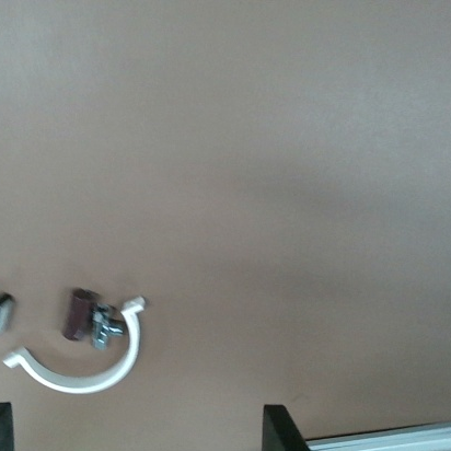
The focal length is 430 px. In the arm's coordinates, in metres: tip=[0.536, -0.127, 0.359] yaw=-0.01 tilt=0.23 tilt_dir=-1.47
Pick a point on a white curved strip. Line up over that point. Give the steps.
White curved strip: at (65, 383)
Spot straight below the gripper: (147, 224)
Offset right in the image ≈ -0.117 m
Offset up in the image ≈ -0.215 m
Image right, in the arm's axes = (cos(yaw), sin(yaw)) = (cos(-0.01), sin(-0.01)) = (1.000, -0.010)
Image up, in the arm's axes = (-sin(yaw), cos(yaw)) = (0.010, 1.000)
Move = offset right × image right + offset up × image up = -0.117 × (1.000, -0.010) + (-0.215) × (0.010, 1.000) = (-0.119, -0.214) m
Goal = tip + move = (0.536, -0.127) + (-0.119, -0.214) = (0.417, -0.341) m
Length of the move = √((-0.119)² + (-0.214)²) = 0.245 m
Lined up before the move (within 0.02 m)? 0.245 ≥ 0.02, so no
